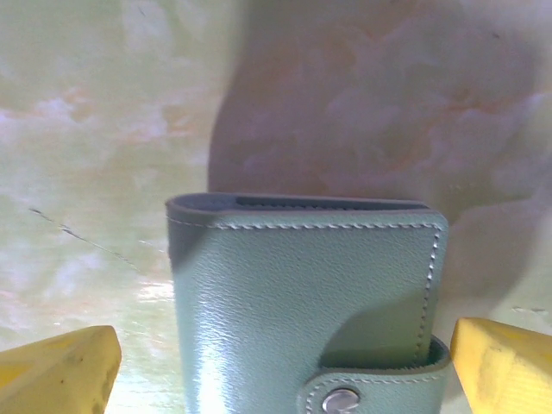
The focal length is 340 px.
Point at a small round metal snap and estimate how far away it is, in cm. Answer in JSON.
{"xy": [342, 399], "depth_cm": 8.0}
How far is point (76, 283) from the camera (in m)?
0.12
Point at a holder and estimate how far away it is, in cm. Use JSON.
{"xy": [302, 302], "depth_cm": 7.6}
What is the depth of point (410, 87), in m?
0.09
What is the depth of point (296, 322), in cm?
7.8
